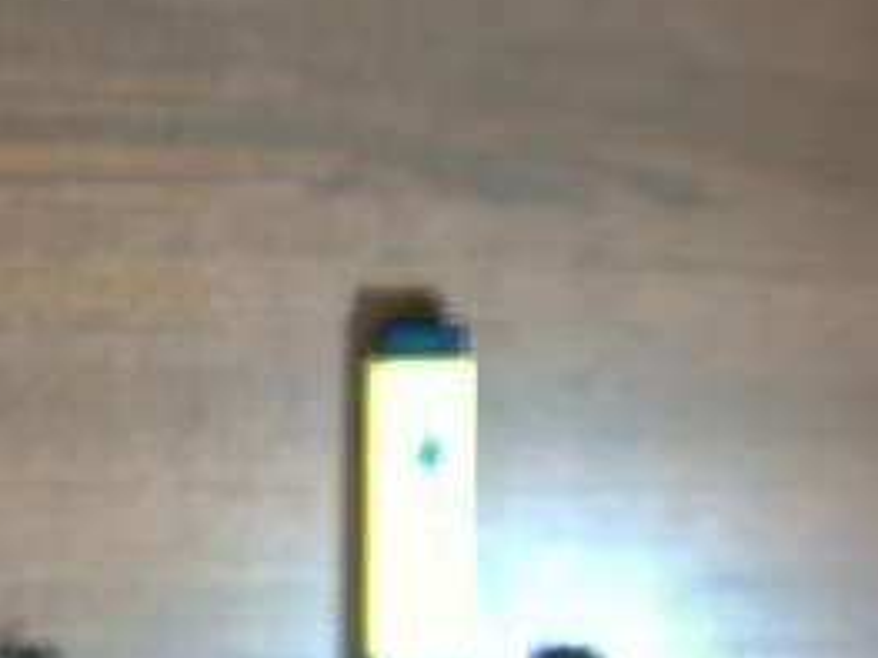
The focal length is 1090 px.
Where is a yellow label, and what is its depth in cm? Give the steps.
Position in the image: (418, 392)
Endpoints: (365, 512), (475, 512)
Apparent size = 475 - 365 = 110 px
Actual size ≈ 2.7 cm
Depth = focal length × actual size / apparent size = 1090 × 2.7 / 110 = 26.8 cm
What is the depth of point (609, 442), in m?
0.284
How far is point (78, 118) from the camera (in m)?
0.250
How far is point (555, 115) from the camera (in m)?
0.272
